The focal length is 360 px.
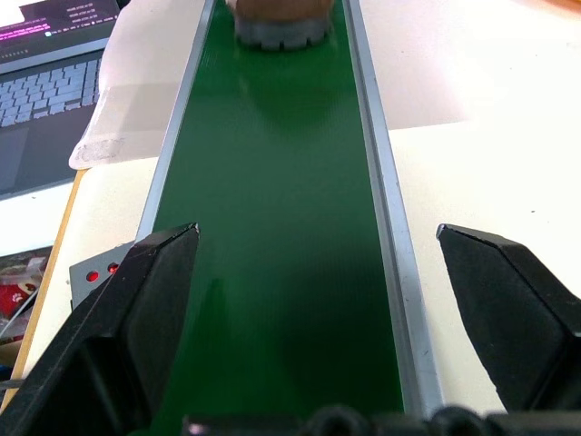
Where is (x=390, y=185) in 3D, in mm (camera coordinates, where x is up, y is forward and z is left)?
(15, 156, -43)

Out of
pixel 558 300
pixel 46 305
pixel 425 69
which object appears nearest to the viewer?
pixel 558 300

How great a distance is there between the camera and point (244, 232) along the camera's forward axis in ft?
0.395

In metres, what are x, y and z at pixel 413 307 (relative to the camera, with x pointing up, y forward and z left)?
(-0.029, 0.119, -0.040)

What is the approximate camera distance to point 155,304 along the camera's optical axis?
0.070 m

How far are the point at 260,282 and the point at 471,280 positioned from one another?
5.8 centimetres

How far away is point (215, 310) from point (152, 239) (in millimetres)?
32

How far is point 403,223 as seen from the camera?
0.479 feet

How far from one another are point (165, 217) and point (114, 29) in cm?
27.4

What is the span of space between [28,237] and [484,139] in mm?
353

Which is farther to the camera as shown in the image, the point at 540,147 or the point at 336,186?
the point at 540,147

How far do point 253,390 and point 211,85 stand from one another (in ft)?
0.472

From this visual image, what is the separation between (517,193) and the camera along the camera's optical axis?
0.603ft

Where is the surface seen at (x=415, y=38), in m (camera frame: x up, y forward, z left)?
(0.137, 0.270, -0.093)

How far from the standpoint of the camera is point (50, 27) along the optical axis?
0.411 m

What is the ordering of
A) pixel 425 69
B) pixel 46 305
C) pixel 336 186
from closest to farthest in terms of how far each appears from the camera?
pixel 336 186, pixel 46 305, pixel 425 69

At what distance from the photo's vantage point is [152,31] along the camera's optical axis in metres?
0.301

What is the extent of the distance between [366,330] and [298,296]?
0.070 ft

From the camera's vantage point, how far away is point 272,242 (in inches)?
4.63

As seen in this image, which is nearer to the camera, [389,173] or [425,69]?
[389,173]

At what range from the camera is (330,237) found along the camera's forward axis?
0.117m

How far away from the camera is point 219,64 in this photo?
18.6 cm
